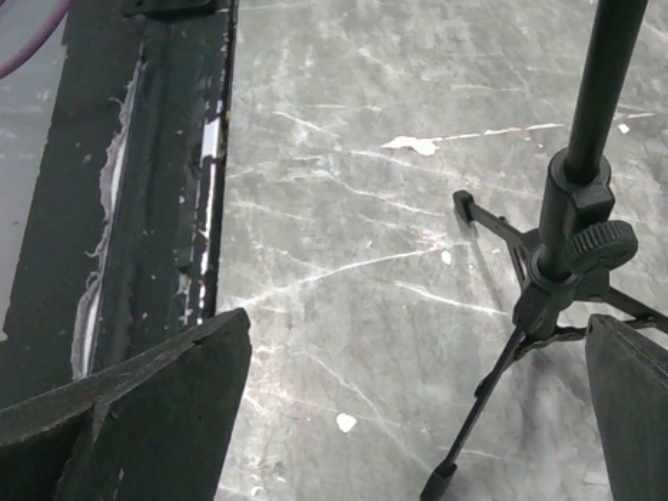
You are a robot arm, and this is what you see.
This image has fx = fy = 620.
Is pixel (344, 422) further back in the scene than pixel (180, 73)? Answer yes or no. Answer: No
Find the distance between pixel (637, 106) and the camera. Tell me briefly. Answer: 37.3 centimeters or so.
What's the camera depth reading for pixel (644, 443)? Tell me briefly. Answer: Depth: 9.9 centimeters.
Camera-to-pixel (394, 440) range? Tell me briefly. Answer: Approximately 31.2 centimeters.
In the actual world, pixel (344, 422) is how far from pixel (594, 493)? Answer in a sentence. Answer: I get 12.8 centimeters.
What's the depth to pixel (82, 287)? Answer in a sentence. Answer: I'd say 39.1 centimeters.
how far away is pixel (594, 493) from the camera in this shot
Tell me briefly. Answer: Estimated at 27.9 centimeters.
